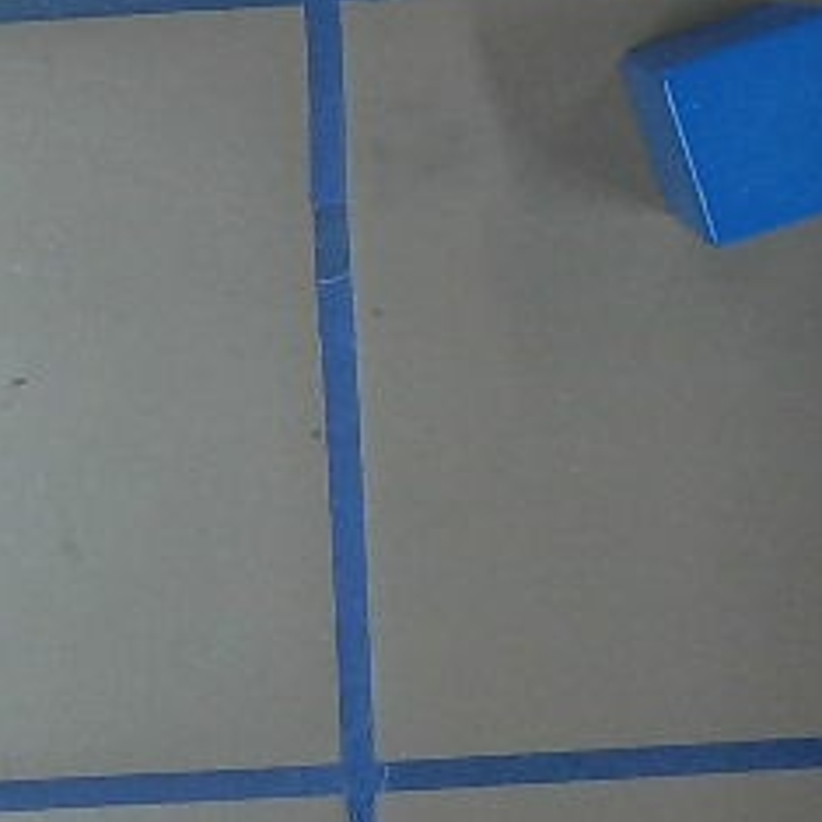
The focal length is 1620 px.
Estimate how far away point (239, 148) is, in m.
0.46
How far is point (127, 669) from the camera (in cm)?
48.7
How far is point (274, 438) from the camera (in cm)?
47.6
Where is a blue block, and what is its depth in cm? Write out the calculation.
Position in the image: (757, 120)
Edge pixels: (728, 21), (792, 221)
Size in the image = sqrt((792 - 728)^2 + (221 - 21)^2) = 210 px
Real size: about 5.5 cm
Depth = focal length * real size / size in the image = 1620 * 5.5 / 210 = 42.4 cm
